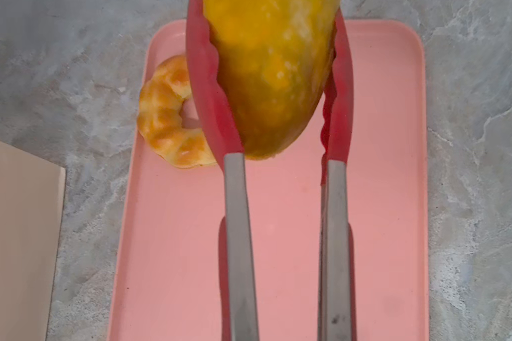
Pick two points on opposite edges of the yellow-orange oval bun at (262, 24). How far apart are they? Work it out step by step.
Physical size ~ 4.2 cm
Edge pixels: (210, 24), (333, 24)
Size in the image = 333 - 210 = 123 px
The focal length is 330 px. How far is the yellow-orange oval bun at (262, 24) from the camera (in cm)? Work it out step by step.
Depth = focal length * physical size / size in the image = 330 * 4.2 / 123 = 11.3 cm
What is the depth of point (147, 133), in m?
0.304
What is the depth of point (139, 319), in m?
0.298
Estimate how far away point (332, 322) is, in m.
0.081
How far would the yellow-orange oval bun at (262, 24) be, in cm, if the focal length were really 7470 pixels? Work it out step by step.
Depth = focal length * physical size / size in the image = 7470 * 4.2 / 123 = 255.1 cm
